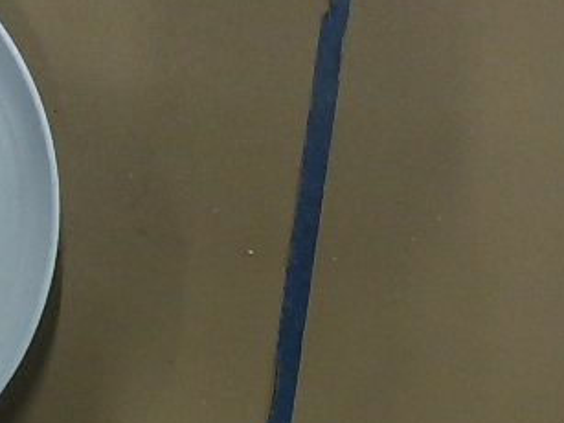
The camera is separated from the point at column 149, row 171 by three hundred twenty-eight millimetres.
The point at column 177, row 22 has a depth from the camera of three hundred twenty-eight millimetres.
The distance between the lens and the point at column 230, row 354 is three hundred thirty millimetres.
